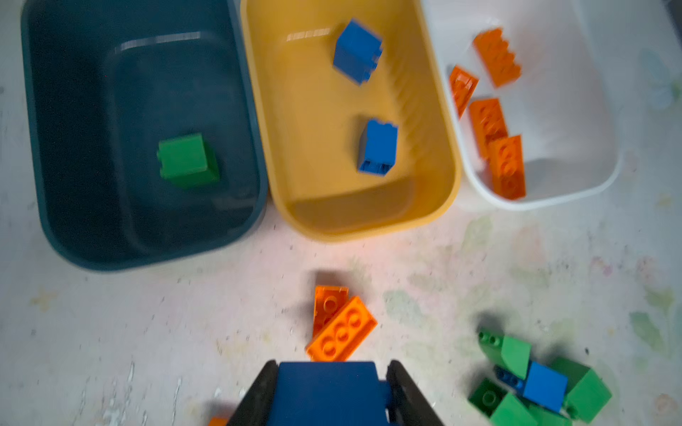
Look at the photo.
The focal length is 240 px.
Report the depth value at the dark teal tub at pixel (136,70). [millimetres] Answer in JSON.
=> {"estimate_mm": 252}
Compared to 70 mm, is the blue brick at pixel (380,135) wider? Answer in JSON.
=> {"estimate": false}
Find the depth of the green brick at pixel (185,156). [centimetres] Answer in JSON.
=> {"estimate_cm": 21.7}
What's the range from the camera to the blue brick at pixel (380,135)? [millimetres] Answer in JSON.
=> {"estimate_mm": 233}
